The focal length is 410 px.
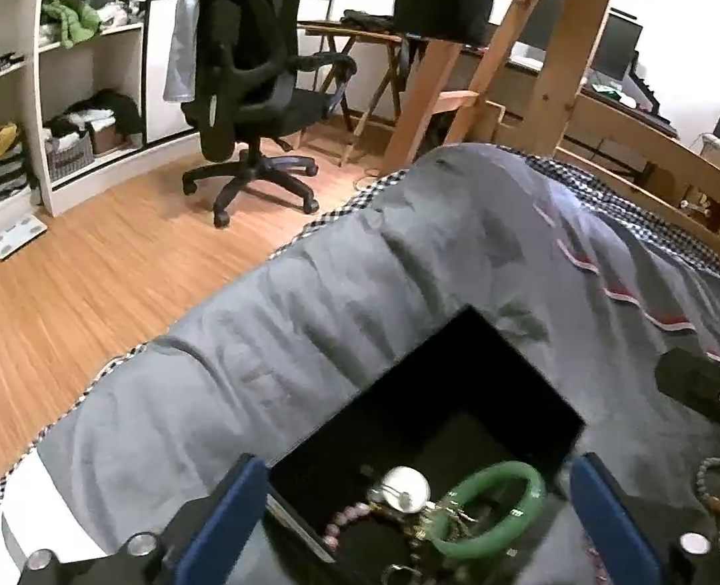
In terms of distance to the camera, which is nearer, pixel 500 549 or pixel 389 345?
pixel 500 549

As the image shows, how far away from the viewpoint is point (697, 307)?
441mm

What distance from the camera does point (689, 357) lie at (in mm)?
112

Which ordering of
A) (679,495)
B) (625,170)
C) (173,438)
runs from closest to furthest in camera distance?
(173,438), (679,495), (625,170)

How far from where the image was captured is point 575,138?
1794 mm

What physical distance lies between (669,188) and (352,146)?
1539 millimetres

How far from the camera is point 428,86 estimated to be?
2.064 feet

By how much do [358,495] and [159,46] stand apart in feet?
6.879

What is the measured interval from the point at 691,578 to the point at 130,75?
2371mm

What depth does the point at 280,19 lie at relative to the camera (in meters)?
1.078

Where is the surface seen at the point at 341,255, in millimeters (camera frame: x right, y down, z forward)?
(-14, -27, 302)

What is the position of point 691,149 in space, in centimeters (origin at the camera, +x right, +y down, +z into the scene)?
(153.5, -77.5, 142.0)

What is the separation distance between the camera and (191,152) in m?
2.002

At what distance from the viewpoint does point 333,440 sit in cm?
20.6

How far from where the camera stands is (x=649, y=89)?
4.710ft

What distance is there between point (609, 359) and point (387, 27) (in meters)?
1.796

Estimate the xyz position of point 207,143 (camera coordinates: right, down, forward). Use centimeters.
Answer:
(-55.5, -53.9, 133.9)

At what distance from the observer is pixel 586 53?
0.671m

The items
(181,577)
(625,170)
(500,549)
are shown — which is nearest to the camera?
(181,577)

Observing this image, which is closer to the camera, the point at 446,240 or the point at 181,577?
the point at 181,577

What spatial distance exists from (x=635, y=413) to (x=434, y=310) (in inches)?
8.34

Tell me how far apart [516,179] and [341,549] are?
41.1cm

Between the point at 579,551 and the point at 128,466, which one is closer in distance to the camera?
the point at 128,466
